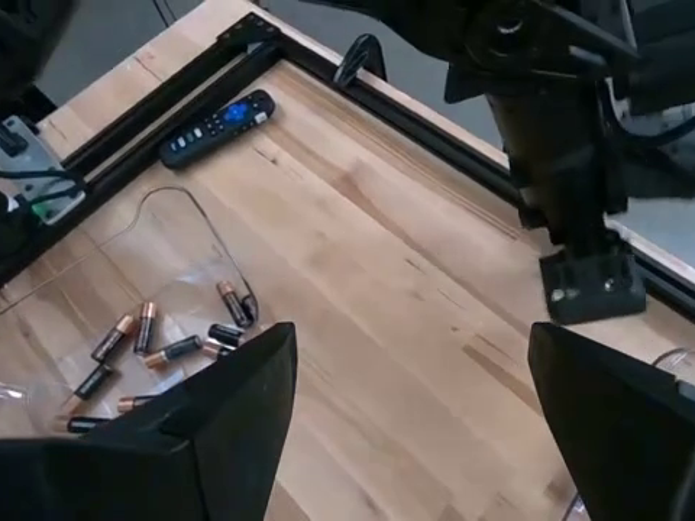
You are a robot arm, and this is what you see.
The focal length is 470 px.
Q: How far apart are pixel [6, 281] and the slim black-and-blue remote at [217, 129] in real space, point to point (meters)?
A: About 0.276 meters apart.
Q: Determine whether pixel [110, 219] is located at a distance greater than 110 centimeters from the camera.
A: No
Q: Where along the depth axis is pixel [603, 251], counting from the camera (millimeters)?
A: It's 287 millimeters away.
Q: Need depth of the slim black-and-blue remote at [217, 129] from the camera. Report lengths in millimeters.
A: It's about 534 millimeters away.
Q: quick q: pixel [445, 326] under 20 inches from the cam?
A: Yes
